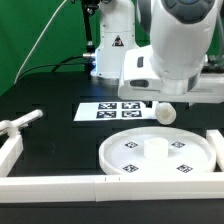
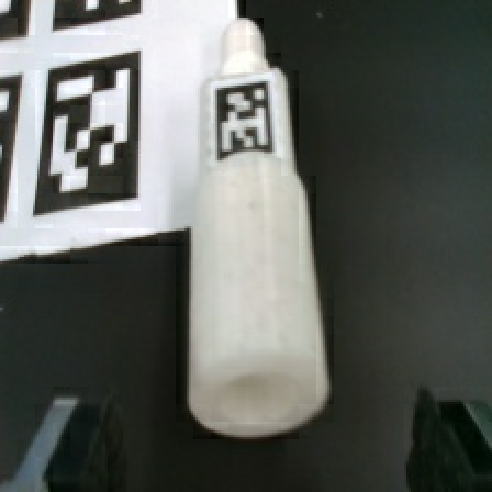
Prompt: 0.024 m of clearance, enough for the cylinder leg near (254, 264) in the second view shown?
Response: no

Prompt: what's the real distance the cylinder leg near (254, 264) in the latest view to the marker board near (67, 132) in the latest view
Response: 0.117 m

